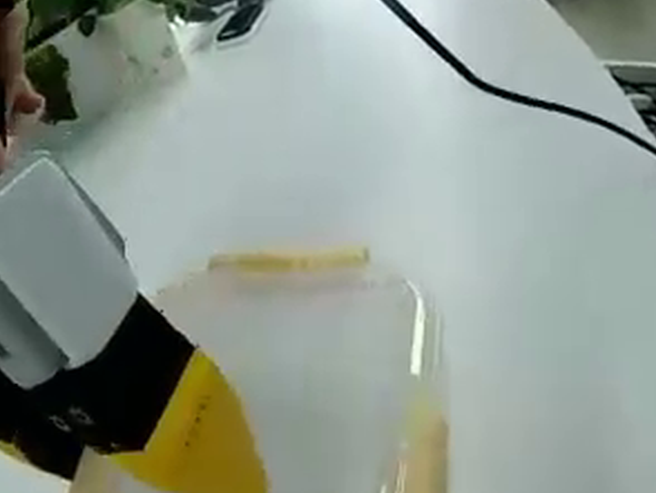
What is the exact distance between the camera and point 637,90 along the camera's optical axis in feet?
1.542

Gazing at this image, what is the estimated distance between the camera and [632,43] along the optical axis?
182.1cm

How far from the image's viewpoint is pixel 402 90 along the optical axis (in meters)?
0.375

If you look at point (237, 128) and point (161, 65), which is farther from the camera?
point (161, 65)

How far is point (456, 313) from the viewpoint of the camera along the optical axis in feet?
0.734

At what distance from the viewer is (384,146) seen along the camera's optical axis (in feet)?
1.074

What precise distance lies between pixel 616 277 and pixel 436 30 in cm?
33.9

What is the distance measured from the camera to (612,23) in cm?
197.8

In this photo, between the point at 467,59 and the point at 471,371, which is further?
the point at 467,59

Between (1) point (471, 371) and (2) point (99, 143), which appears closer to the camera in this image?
(1) point (471, 371)

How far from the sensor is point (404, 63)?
40.8 centimetres

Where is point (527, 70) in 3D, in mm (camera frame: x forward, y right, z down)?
(363, 169, -157)

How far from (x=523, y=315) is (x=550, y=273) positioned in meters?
0.031

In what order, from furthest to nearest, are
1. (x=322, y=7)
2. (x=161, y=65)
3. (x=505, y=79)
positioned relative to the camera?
(x=322, y=7), (x=161, y=65), (x=505, y=79)

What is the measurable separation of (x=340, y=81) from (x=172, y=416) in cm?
38.2

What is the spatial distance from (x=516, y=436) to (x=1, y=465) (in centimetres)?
30.1

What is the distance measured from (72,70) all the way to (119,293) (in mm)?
538

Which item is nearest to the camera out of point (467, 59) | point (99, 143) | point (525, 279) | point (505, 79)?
point (525, 279)

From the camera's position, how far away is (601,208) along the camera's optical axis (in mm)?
245

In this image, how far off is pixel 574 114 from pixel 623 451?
0.806 ft

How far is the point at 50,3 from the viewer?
0.392 metres

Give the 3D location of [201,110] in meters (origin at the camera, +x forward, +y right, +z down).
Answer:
(0.445, -0.123, -0.137)

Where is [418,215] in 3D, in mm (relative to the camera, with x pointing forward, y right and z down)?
(274, 53, -19)
